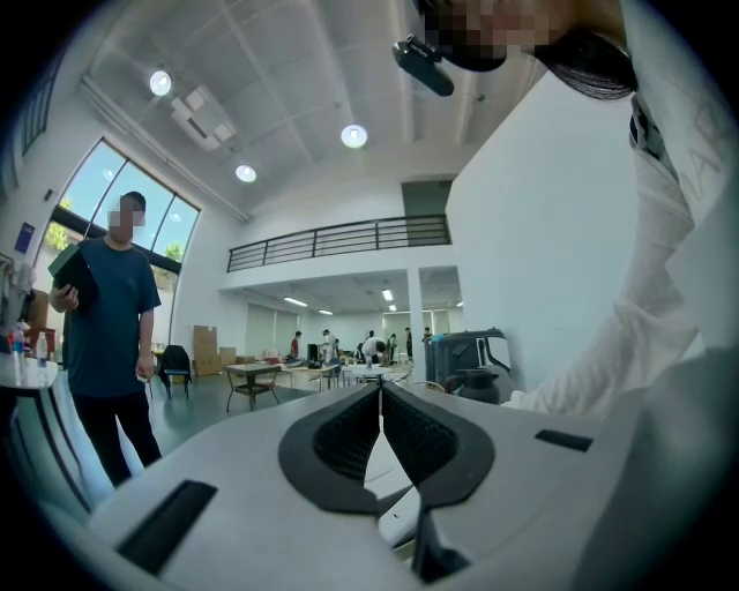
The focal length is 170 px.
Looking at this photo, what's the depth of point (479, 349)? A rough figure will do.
1.4 m.
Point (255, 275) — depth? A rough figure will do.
3.8 m.
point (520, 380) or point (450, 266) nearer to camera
Point (520, 380).
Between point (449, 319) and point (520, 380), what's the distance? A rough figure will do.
3.8 m.
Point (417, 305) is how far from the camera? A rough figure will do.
3.2 m.
